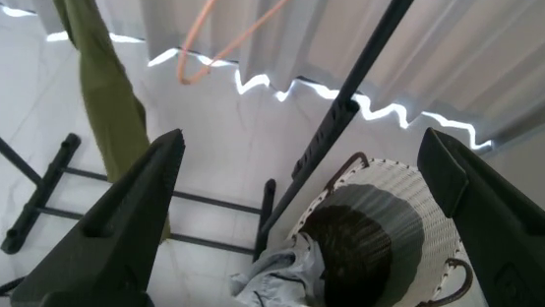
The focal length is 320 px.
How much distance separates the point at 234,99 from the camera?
136.5cm

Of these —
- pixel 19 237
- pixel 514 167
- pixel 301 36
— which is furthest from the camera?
pixel 514 167

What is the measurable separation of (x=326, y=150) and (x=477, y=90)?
112.9 centimetres

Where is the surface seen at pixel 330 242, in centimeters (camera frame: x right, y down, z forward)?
(20.6, 31.9, 114.3)

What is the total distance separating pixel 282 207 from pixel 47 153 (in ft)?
2.780

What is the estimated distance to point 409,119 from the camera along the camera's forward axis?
4.899ft

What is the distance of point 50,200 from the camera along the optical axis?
1019 mm

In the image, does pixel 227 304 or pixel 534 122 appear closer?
pixel 227 304

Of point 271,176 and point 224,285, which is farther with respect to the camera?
point 271,176

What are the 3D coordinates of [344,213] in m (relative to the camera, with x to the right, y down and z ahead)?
(0.244, 0.201, 1.075)

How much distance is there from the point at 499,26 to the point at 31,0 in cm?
166.7

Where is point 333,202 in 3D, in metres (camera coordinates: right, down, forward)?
(0.196, 0.155, 1.017)

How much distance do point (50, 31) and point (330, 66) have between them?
3.843 feet

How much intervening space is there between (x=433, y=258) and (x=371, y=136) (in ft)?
2.372

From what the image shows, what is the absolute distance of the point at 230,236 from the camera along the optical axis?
1.088 m

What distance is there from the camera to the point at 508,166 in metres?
1.344

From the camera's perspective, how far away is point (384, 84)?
136.0cm

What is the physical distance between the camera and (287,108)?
1.400 metres

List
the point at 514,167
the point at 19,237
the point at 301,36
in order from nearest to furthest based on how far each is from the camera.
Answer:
1. the point at 19,237
2. the point at 301,36
3. the point at 514,167

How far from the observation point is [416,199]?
0.904 m

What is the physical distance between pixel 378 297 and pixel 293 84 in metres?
0.939

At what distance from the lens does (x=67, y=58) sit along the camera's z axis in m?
1.290

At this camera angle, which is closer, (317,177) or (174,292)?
(174,292)
